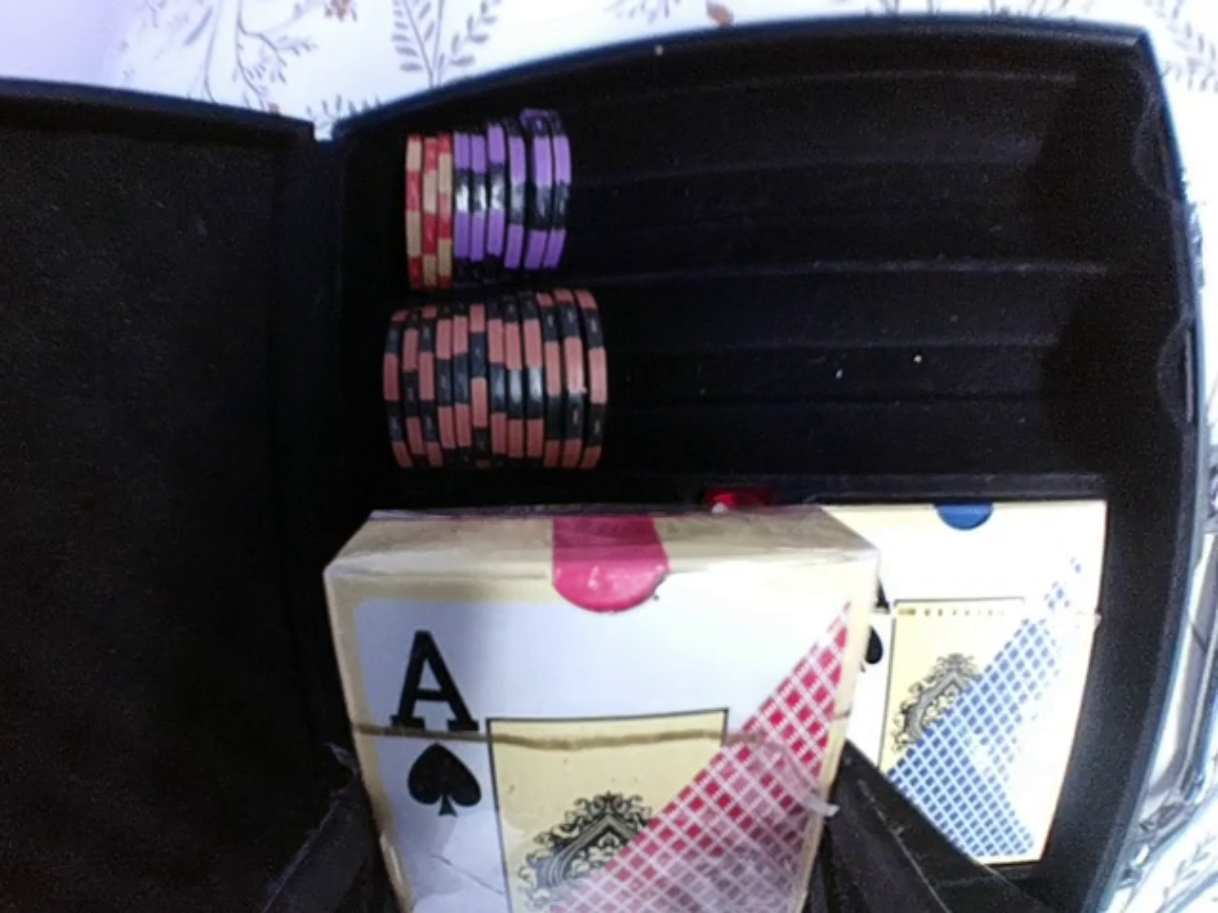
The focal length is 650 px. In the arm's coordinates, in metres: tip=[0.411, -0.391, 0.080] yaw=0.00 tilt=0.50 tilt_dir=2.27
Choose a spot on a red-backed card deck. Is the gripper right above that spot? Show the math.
Red-backed card deck: at (609, 723)
Going straight down, the gripper lands at: (605, 775)
Gap right in the picture ~ 0.008 m
Gap up in the picture ~ 0.022 m
Picture right, in the arm's axes = (cos(yaw), sin(yaw)) = (cos(0.00), sin(0.00)) = (1.000, 0.000)
Picture up, in the arm's axes = (-sin(yaw), cos(yaw)) = (0.000, 1.000)
Move = gap right * picture right + gap up * picture up = 0.008 * (1.000, 0.000) + 0.022 * (0.000, 1.000) = (0.008, 0.022) m
New position = tip + move = (0.411, -0.391) + (0.008, 0.022) = (0.419, -0.369) m
Length of the move = sqrt(0.008**2 + 0.022**2) = 0.023 m
Lined up (within 0.02 m)? 0.023 >= 0.02, so no
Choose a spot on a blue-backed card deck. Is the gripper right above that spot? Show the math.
Blue-backed card deck: at (990, 685)
Going straight down, the gripper lands at: (605, 775)
Gap right in the picture ~ 0.070 m
Gap up in the picture ~ -0.001 m
Picture right, in the arm's axes = (cos(yaw), sin(yaw)) = (cos(0.00), sin(0.00)) = (1.000, 0.000)
Picture up, in the arm's axes = (-sin(yaw), cos(yaw)) = (0.000, 1.000)
Move = gap right * picture right + gap up * picture up = 0.070 * (1.000, 0.000) + (-0.001) * (0.000, 1.000) = (0.070, -0.001) m
New position = tip + move = (0.411, -0.391) + (0.070, -0.001) = (0.481, -0.392) m
Length of the move = sqrt(0.070**2 + (-0.001)**2) = 0.070 m
Lined up (within 0.02 m)? 0.070 >= 0.02, so no
